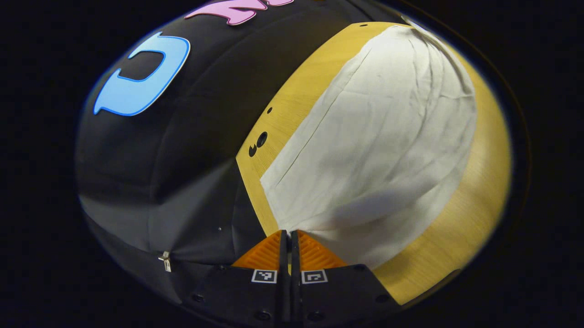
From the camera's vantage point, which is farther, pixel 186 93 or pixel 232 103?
pixel 232 103

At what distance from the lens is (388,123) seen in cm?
15.5

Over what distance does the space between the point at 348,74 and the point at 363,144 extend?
195 mm

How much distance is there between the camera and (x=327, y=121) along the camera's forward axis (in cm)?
24.2

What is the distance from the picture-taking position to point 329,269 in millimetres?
69

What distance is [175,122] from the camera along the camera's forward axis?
0.295m

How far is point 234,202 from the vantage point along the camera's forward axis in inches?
21.69

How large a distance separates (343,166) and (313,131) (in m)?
0.108

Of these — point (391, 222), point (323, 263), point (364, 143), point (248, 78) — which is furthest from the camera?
point (248, 78)

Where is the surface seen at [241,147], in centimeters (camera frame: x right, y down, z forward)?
(-19.9, -8.7, 55.1)

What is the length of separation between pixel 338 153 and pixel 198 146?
428 millimetres

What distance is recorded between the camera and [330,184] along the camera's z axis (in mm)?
196

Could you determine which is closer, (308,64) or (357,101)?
(357,101)

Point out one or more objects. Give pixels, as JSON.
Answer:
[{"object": "wooden table", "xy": [474, 219]}]

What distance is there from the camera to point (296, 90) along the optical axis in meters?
0.395

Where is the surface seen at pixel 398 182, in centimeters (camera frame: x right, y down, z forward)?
(11.3, 2.0, 12.3)

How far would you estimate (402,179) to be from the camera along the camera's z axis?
12.2 centimetres

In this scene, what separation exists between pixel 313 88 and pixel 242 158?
0.354m
